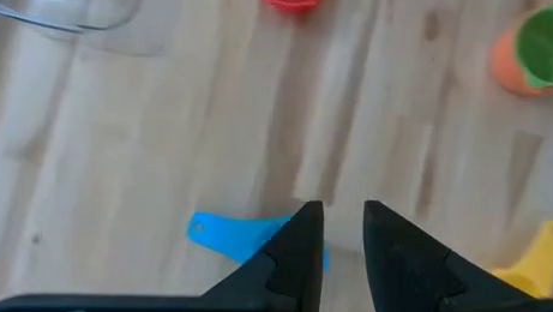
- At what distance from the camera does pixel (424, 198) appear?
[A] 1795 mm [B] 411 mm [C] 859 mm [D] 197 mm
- [B] 411 mm
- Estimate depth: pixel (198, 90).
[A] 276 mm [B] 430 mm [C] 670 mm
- [B] 430 mm
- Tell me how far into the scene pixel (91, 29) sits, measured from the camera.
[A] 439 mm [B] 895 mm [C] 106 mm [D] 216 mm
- [A] 439 mm
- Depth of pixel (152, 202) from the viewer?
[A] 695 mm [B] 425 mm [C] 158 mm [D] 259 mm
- [B] 425 mm
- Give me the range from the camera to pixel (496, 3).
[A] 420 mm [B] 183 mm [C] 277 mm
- [A] 420 mm
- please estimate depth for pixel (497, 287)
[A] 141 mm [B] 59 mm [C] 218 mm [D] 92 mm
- [B] 59 mm
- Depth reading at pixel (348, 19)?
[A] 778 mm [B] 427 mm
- [B] 427 mm
